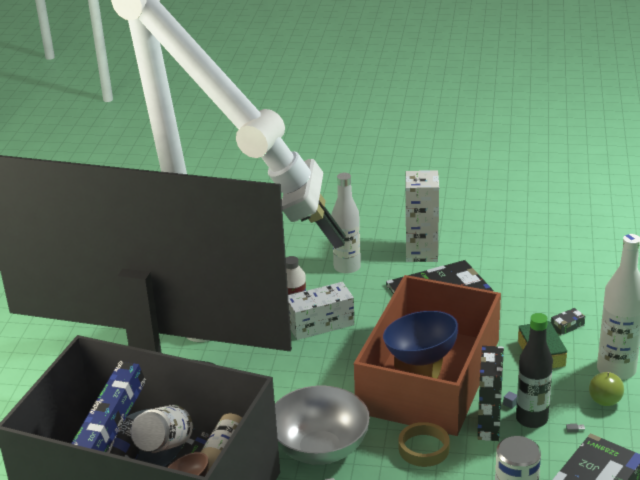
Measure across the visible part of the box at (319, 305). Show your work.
Actual size ≈ 9.1 cm
Edge pixels: (315, 288), (326, 331)
Size in pixels = √((326 − 315)² + (331 − 288)²) = 44 px
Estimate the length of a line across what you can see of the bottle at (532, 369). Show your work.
Actual size ≈ 5.7 cm
Edge pixels: (519, 369), (551, 371)
Size in pixels = √((551 − 519)² + (371 − 369)²) = 32 px
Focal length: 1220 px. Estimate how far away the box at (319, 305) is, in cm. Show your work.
Depth = focal length × actual size ÷ size in pixels = 1220 × 9.1 ÷ 44 = 252.3 cm
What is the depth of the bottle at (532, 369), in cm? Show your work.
Depth = focal length × actual size ÷ size in pixels = 1220 × 5.7 ÷ 32 = 217.3 cm
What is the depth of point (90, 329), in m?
2.553
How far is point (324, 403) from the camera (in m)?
2.271
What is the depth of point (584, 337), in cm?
246.2
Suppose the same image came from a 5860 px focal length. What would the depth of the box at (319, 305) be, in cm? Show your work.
Depth = focal length × actual size ÷ size in pixels = 5860 × 9.1 ÷ 44 = 1212.0 cm
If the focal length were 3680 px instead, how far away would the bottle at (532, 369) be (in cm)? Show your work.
Depth = focal length × actual size ÷ size in pixels = 3680 × 5.7 ÷ 32 = 655.5 cm
